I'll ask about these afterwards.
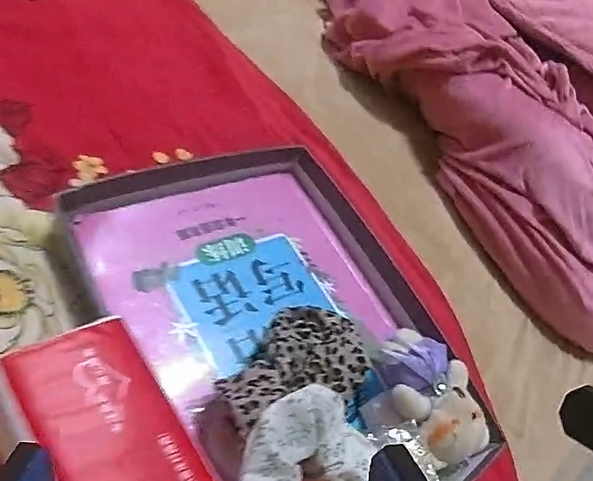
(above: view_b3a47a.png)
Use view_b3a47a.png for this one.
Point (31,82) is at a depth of 0.412 m.
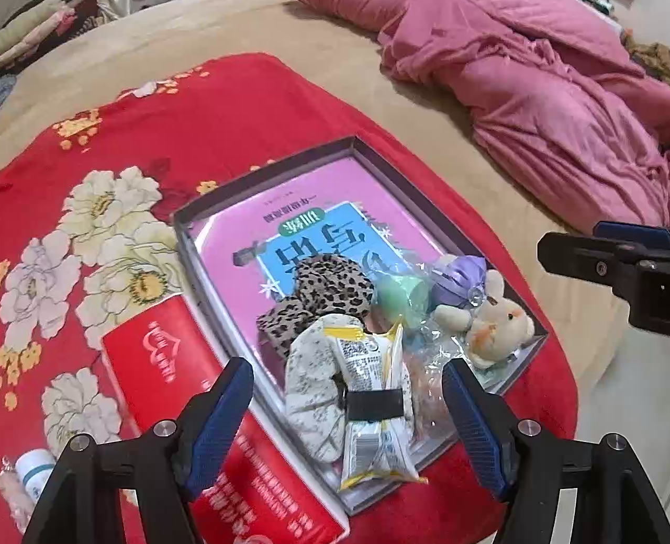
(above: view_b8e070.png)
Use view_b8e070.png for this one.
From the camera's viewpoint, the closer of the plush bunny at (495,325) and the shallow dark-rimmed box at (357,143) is the plush bunny.
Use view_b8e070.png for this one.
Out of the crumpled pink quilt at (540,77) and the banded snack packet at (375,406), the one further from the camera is the crumpled pink quilt.
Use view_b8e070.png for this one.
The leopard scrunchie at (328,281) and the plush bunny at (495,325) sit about 0.132 m from each other.
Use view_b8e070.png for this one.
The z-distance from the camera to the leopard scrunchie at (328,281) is 0.248 m.
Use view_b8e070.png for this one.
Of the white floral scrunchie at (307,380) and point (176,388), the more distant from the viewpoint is the white floral scrunchie at (307,380).
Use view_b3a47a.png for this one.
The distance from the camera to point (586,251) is 0.520 m.
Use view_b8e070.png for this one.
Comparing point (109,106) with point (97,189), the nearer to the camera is point (97,189).
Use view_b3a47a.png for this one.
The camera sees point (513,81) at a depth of 0.560 m.
